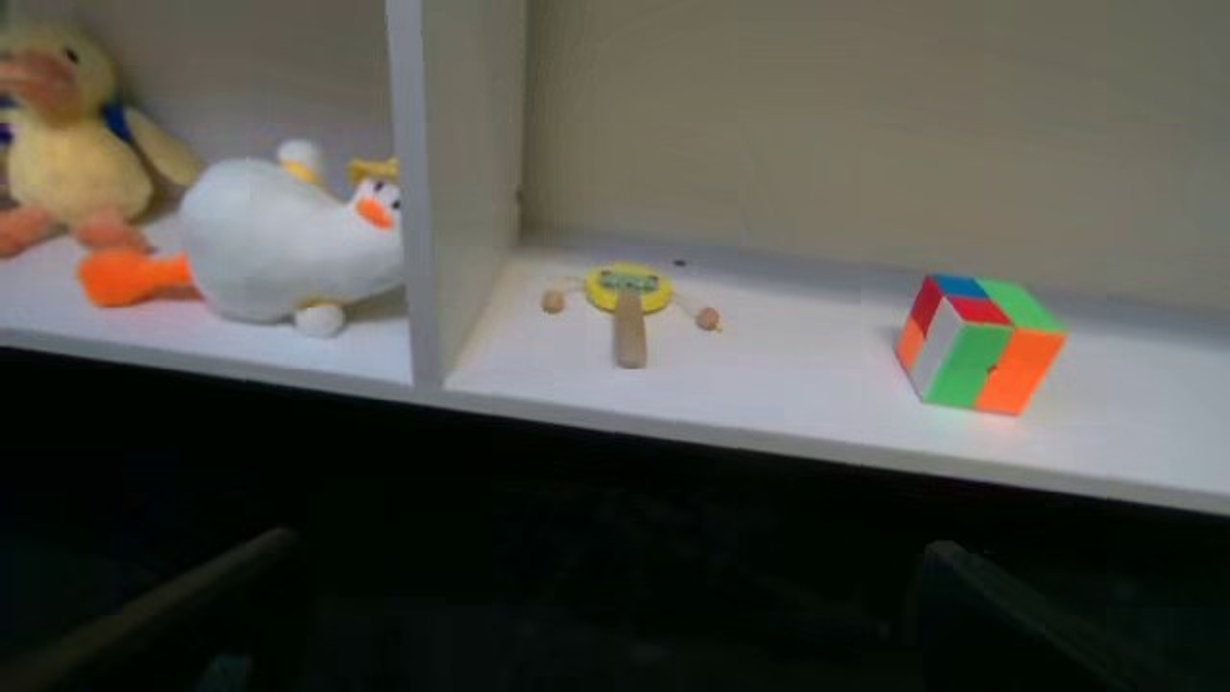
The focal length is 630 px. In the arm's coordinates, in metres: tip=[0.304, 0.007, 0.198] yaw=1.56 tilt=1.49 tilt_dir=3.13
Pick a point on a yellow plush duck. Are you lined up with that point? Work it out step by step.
Yellow plush duck: pixel (79, 179)
Where the gripper would land, going straight down: below the picture
Gap right in the picture ~ -0.305 m
Gap up in the picture ~ 0.276 m
Picture right, in the arm's axes = (cos(yaw), sin(yaw)) = (cos(1.56), sin(1.56)) = (0.011, 1.000)
Picture up, in the arm's axes = (-sin(yaw), cos(yaw)) = (-1.000, 0.011)
Move = gap right * picture right + gap up * picture up = -0.305 * (0.011, 1.000) + 0.276 * (-1.000, 0.011) = (-0.279, -0.302) m
Goal = tip + move = (0.304, 0.007) + (-0.279, -0.302) = (0.025, -0.295) m
Length of the move = sqrt((-0.279)**2 + (-0.302)**2) = 0.411 m
Lined up (within 0.02 m)? 0.411 >= 0.02, so no
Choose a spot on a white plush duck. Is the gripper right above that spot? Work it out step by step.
White plush duck: pixel (293, 252)
Where the gripper would land, going straight down: below the picture
Gap right in the picture ~ -0.147 m
Gap up in the picture ~ 0.194 m
Picture right, in the arm's axes = (cos(yaw), sin(yaw)) = (cos(1.56), sin(1.56)) = (0.011, 1.000)
Picture up, in the arm's axes = (-sin(yaw), cos(yaw)) = (-1.000, 0.011)
Move = gap right * picture right + gap up * picture up = -0.147 * (0.011, 1.000) + 0.194 * (-1.000, 0.011) = (-0.196, -0.145) m
Goal = tip + move = (0.304, 0.007) + (-0.196, -0.145) = (0.108, -0.138) m
Length of the move = sqrt((-0.196)**2 + (-0.145)**2) = 0.244 m
Lined up (within 0.02 m)? 0.244 >= 0.02, so no
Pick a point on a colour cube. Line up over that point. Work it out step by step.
Colour cube: pixel (981, 343)
Where the gripper would land, going straight down: below the picture
Gap right in the picture ~ 0.173 m
Gap up in the picture ~ 0.186 m
Picture right, in the arm's axes = (cos(yaw), sin(yaw)) = (cos(1.56), sin(1.56)) = (0.011, 1.000)
Picture up, in the arm's axes = (-sin(yaw), cos(yaw)) = (-1.000, 0.011)
Move = gap right * picture right + gap up * picture up = 0.173 * (0.011, 1.000) + 0.186 * (-1.000, 0.011) = (-0.184, 0.175) m
Goal = tip + move = (0.304, 0.007) + (-0.184, 0.175) = (0.120, 0.182) m
Length of the move = sqrt((-0.184)**2 + 0.175**2) = 0.254 m
Lined up already (within 0.02 m)? 0.254 >= 0.02, so no
